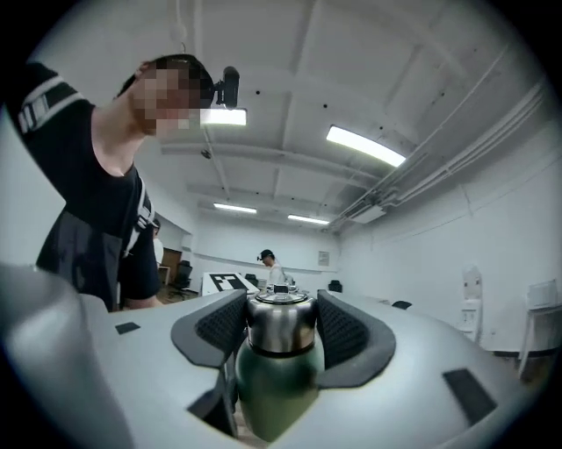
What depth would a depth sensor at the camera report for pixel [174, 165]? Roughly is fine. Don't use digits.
Three hundred two centimetres.
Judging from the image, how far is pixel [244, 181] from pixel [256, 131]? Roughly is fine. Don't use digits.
One hundred fifty centimetres.
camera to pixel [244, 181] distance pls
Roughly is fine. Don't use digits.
Three hundred forty-one centimetres.
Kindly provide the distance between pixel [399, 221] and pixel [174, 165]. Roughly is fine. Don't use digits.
Six hundred four centimetres.
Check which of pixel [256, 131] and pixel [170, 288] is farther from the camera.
Pixel [170, 288].
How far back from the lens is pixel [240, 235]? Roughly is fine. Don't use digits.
Four hundred eighty-four centimetres.
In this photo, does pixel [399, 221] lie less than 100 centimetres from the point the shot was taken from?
No.
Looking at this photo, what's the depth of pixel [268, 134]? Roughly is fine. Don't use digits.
Two hundred eighteen centimetres.
